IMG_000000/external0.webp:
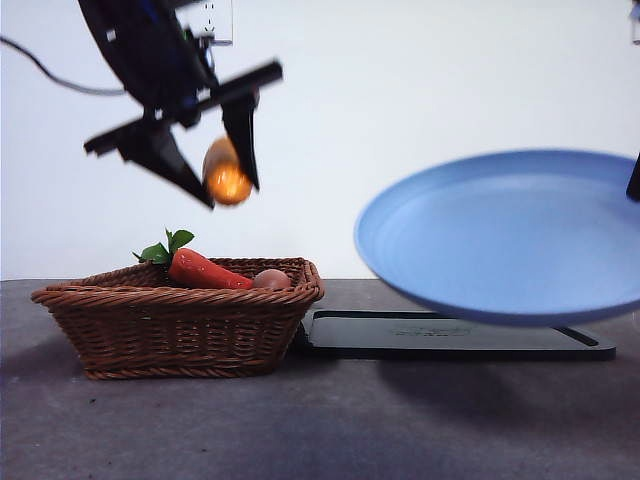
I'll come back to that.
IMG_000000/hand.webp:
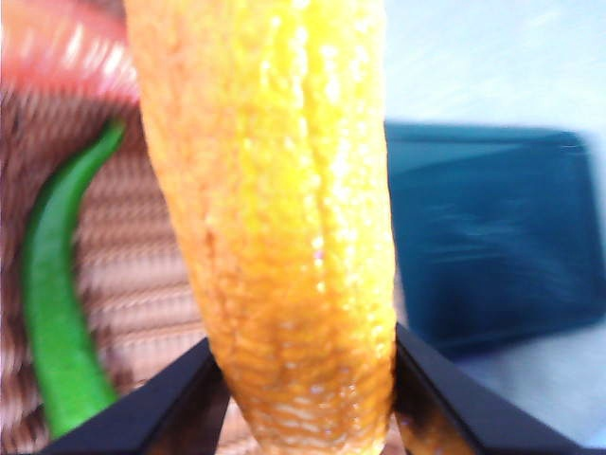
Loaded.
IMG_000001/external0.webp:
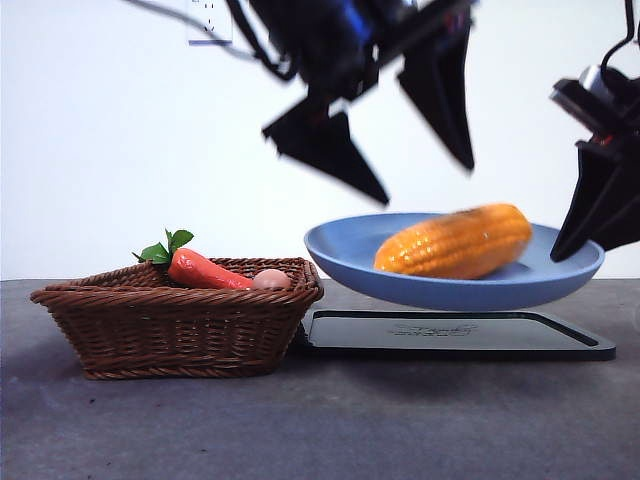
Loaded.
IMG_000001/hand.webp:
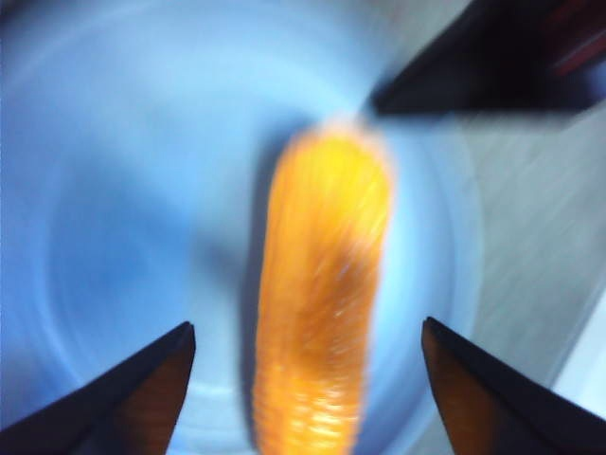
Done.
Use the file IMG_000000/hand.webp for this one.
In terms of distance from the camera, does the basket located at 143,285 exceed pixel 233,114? yep
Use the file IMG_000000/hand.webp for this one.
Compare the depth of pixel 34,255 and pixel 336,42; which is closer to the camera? pixel 336,42
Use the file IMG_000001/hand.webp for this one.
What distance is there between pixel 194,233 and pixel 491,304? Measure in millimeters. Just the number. 204
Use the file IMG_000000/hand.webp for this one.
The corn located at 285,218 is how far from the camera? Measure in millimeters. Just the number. 73
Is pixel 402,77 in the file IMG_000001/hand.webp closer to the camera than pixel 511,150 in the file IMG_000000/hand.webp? yep
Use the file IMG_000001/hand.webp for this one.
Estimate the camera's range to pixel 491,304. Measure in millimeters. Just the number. 290
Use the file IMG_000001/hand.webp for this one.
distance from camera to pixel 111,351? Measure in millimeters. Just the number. 178
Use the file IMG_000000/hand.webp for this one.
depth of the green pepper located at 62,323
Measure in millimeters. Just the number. 183
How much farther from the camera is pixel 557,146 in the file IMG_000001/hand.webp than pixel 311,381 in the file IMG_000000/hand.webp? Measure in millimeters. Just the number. 254
